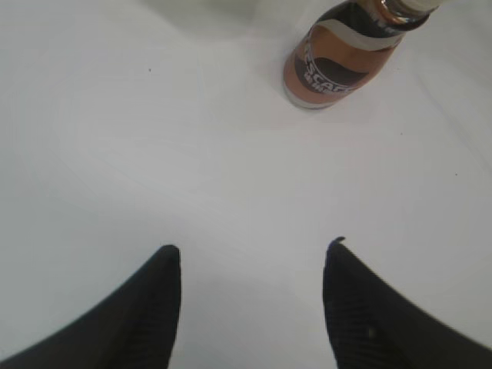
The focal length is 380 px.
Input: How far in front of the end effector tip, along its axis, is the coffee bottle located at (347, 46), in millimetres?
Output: 152 mm
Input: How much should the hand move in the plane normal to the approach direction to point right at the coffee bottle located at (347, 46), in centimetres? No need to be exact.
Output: 6 cm right and 6 cm up
